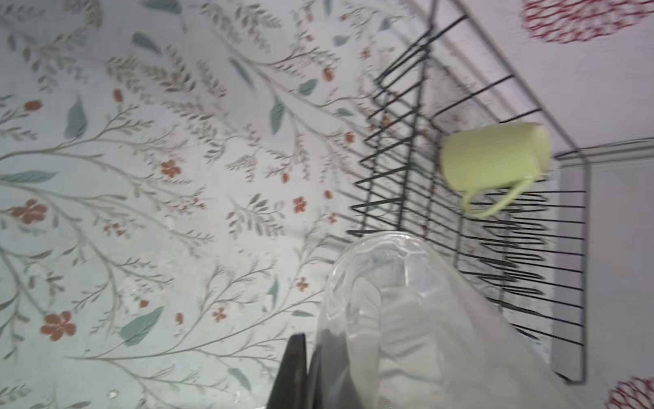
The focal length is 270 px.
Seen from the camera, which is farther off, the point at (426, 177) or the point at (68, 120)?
The point at (426, 177)
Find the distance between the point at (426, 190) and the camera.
39.4 cm
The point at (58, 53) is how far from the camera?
18.5 cm
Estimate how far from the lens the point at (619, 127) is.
60.6 cm
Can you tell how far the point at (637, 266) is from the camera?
62.2 cm
